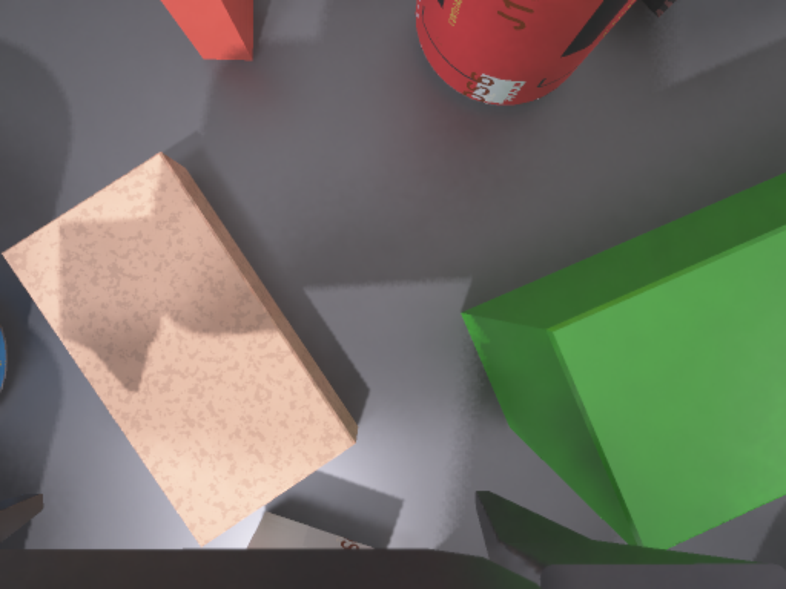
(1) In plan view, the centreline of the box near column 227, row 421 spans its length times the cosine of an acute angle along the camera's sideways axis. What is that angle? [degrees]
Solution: 56
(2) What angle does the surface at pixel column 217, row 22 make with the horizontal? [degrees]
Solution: 90
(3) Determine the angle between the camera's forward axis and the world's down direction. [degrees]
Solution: 2
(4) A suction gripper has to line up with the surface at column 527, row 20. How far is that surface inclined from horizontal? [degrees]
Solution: 90
